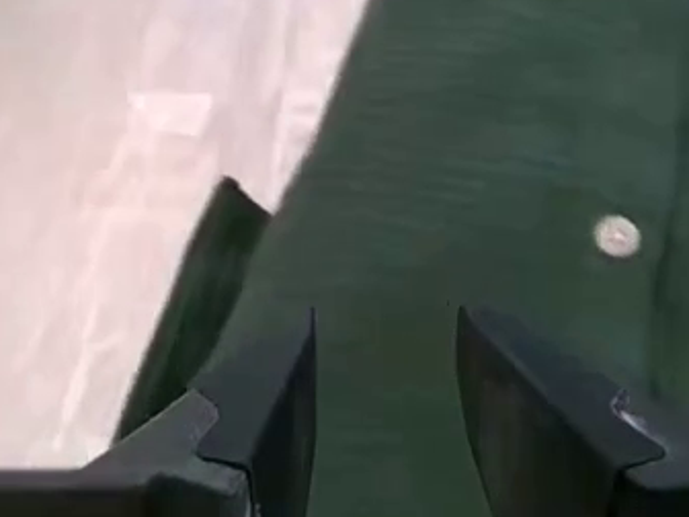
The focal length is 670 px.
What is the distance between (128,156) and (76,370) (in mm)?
88

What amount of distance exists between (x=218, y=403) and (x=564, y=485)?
0.122ft

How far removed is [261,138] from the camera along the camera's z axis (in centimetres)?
26.9

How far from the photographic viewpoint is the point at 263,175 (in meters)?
0.263

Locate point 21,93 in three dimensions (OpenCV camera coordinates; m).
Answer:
(-0.144, -0.074, 0.287)

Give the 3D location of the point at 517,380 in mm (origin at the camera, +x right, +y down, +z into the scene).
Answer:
(20, 14, 80)

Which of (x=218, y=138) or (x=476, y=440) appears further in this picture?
(x=218, y=138)

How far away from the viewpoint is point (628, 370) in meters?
0.151

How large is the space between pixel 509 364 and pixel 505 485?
0.016m

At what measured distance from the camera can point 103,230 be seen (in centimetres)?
26.3

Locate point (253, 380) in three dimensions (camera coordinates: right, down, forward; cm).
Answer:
(-1.1, 1.4, 7.7)

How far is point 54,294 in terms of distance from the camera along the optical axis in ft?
0.843

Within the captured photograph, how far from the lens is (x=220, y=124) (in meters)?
0.273

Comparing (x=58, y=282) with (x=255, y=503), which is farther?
(x=58, y=282)

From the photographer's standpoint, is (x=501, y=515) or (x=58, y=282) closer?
(x=501, y=515)

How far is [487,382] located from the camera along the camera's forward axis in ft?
0.298

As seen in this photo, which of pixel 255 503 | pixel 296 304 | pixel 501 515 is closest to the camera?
pixel 255 503

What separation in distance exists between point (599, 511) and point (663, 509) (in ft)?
0.034

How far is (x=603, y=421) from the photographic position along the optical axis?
69 millimetres

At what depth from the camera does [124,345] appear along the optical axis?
248 mm

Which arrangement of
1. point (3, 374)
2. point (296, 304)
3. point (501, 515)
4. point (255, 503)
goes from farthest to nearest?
point (3, 374) > point (296, 304) > point (501, 515) > point (255, 503)

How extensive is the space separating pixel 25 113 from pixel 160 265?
99mm
